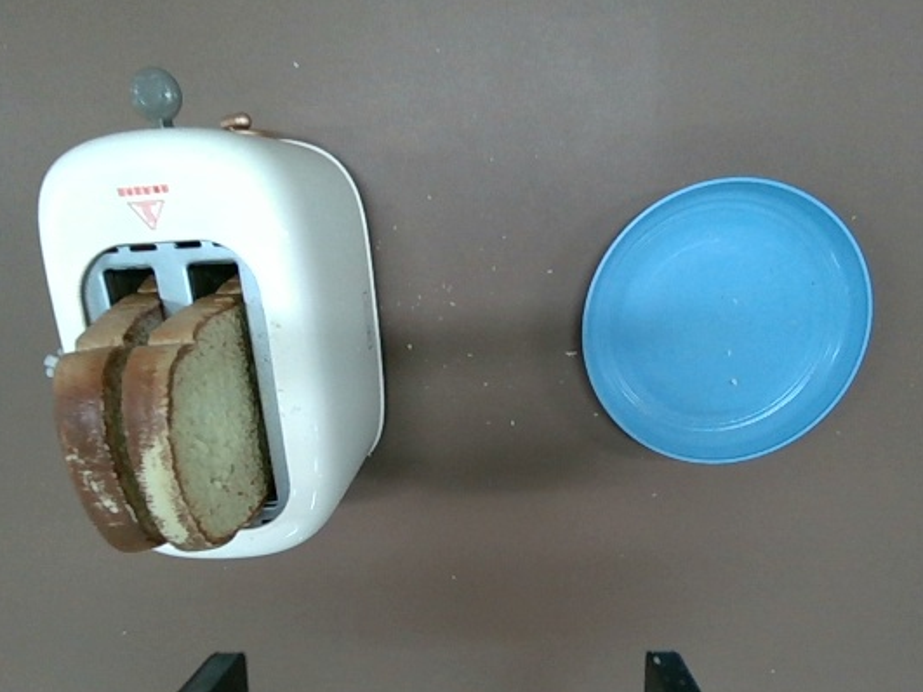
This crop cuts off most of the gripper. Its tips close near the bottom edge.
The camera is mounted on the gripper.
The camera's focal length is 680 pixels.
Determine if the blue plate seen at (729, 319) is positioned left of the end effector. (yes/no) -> no
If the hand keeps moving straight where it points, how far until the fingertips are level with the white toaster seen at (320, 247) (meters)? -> 0.194 m or so.
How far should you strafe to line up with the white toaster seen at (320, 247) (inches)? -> Around 3.1 in to the left.
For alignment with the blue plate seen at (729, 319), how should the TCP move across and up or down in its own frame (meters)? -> Move the gripper 0.179 m to the right and 0.100 m up.
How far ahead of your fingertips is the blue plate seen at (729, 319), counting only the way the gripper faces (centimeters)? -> The blue plate seen at (729, 319): 32.4 cm.
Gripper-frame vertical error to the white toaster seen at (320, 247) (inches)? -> The gripper should go 5.1 in up.
